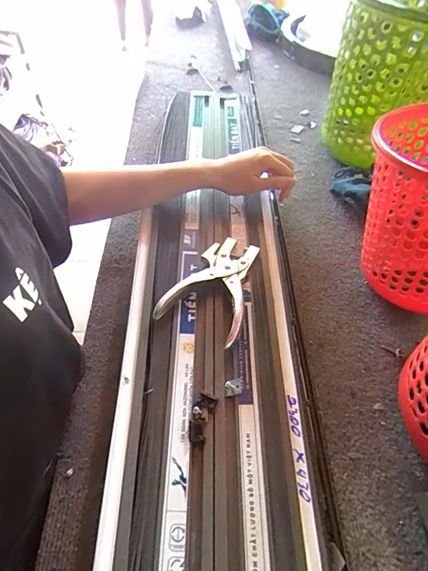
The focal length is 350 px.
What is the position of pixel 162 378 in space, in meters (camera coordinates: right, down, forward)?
(-0.054, 0.099, 0.373)

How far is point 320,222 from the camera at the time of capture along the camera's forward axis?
1.803 feet

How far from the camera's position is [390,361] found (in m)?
0.415

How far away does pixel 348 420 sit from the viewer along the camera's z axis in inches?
14.67

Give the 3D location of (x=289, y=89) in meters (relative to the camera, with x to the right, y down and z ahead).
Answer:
(0.164, -0.425, 0.760)

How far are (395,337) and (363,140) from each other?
0.325 m

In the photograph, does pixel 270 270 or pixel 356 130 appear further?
pixel 356 130

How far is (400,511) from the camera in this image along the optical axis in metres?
0.325

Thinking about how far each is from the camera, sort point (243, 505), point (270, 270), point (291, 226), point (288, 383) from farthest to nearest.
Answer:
point (291, 226) > point (270, 270) > point (288, 383) > point (243, 505)

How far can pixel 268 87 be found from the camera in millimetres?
754

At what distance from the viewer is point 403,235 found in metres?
0.368

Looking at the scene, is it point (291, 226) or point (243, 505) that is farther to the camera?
point (291, 226)

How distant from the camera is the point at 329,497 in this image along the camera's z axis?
33.2 cm

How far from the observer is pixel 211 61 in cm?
80.4

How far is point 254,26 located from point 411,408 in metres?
0.904

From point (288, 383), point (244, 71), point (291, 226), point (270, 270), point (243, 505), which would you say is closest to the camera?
point (243, 505)

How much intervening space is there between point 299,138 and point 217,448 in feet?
1.874

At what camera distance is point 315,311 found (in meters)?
0.452

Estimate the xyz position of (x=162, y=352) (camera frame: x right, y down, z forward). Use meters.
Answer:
(-0.057, 0.074, 0.391)

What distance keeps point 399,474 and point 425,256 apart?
0.720ft

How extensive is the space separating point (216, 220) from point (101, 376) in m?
0.265

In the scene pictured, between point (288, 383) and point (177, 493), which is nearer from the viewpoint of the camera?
point (177, 493)

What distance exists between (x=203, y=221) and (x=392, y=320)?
0.943 feet
